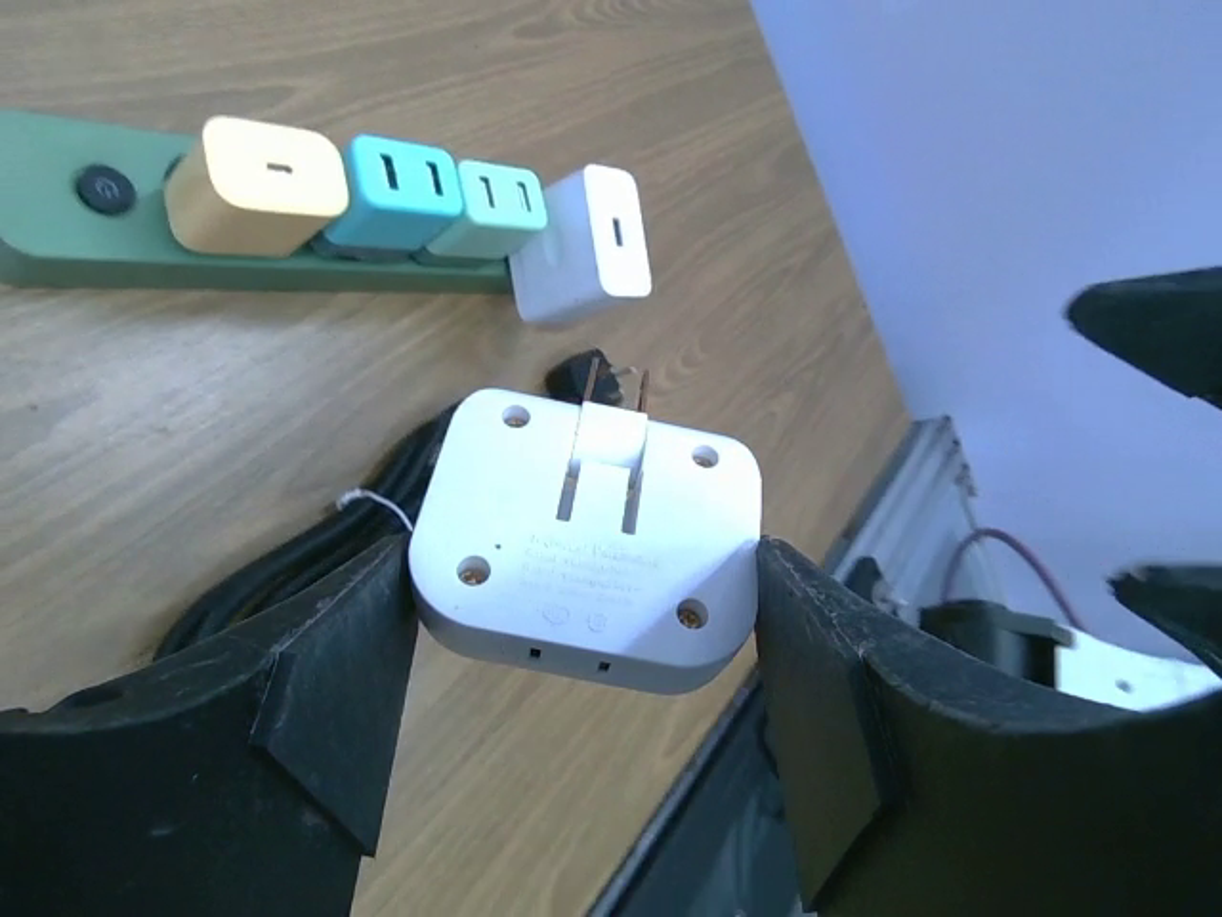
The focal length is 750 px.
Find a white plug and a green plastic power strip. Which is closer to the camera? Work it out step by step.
White plug: at (587, 535), depth ≈ 13.9 cm
Green plastic power strip: at (58, 243), depth ≈ 22.5 cm
Comparison: 13.9 < 22.5
Answer: white plug
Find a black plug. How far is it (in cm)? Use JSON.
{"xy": [566, 383], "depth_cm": 38.2}
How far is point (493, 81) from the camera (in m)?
0.39
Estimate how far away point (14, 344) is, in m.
0.24
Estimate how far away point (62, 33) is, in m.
0.26
